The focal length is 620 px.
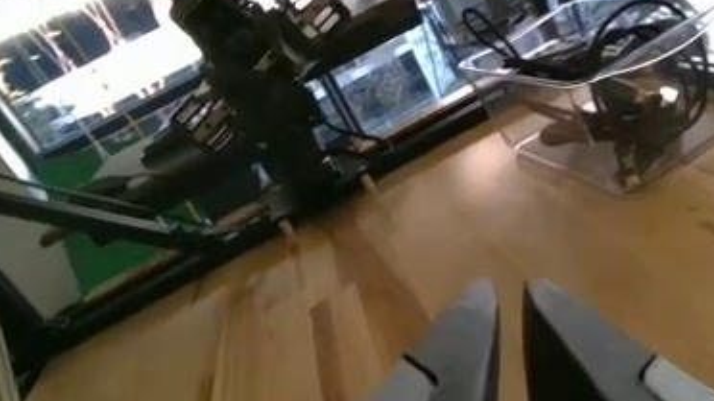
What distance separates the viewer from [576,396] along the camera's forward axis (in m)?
0.07

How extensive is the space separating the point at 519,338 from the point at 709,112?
23.0cm

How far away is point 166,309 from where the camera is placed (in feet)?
2.38

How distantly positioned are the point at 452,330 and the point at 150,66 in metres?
3.61

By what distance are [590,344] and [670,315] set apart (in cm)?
28.4

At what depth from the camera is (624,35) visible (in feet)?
1.57

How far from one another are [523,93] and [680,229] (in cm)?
17.5

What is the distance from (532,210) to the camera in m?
0.50

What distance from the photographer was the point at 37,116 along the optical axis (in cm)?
346.7

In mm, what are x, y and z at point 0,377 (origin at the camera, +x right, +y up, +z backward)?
(-357, -180, -695)

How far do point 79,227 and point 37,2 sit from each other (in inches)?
120.21

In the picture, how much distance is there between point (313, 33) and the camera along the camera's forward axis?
0.58 metres

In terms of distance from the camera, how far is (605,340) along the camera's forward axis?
7.5cm

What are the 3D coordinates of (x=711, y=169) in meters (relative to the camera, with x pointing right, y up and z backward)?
(0.253, 0.022, -0.411)

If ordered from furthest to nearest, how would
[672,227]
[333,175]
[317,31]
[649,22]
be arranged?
[333,175]
[317,31]
[649,22]
[672,227]

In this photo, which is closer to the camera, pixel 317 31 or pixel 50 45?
pixel 317 31

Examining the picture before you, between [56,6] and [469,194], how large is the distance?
3316mm

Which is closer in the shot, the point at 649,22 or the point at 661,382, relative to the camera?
the point at 661,382

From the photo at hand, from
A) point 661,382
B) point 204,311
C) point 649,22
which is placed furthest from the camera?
point 204,311

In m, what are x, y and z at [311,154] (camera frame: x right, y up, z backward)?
(-0.050, 0.054, -0.749)

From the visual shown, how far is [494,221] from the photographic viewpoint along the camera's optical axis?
51.3 cm

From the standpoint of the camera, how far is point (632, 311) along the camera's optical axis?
335 mm

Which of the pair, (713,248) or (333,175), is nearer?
(713,248)
